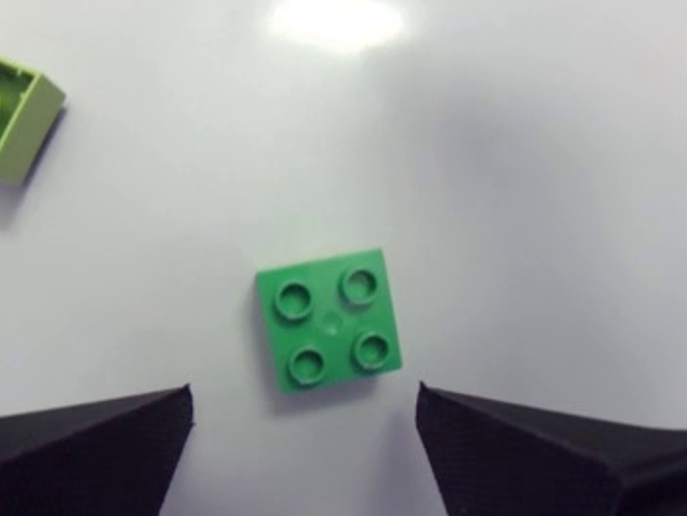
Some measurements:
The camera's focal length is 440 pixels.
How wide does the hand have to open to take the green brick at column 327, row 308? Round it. 3cm
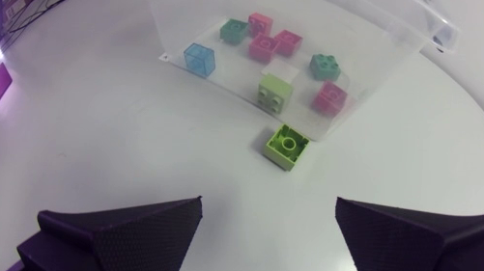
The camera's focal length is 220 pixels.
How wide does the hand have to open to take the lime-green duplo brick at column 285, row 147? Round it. 3cm
